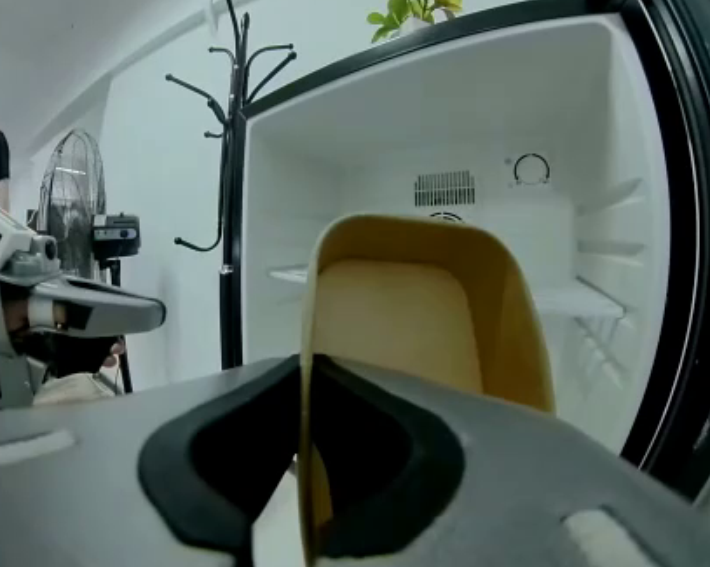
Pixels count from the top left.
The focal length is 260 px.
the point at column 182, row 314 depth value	956 millimeters
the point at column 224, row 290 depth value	631 millimeters
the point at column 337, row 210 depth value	432 millimeters
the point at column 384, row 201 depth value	408 millimeters
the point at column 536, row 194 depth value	300 millimeters
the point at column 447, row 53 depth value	150 millimeters
